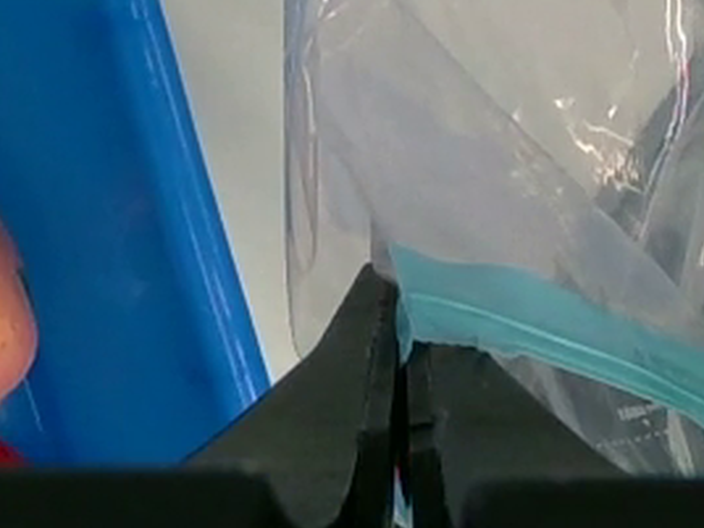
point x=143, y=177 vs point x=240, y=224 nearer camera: point x=143, y=177
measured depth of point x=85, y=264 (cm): 35.3
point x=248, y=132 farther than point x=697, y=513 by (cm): 42.3
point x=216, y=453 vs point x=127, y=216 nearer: point x=216, y=453
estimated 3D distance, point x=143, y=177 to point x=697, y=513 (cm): 28.1
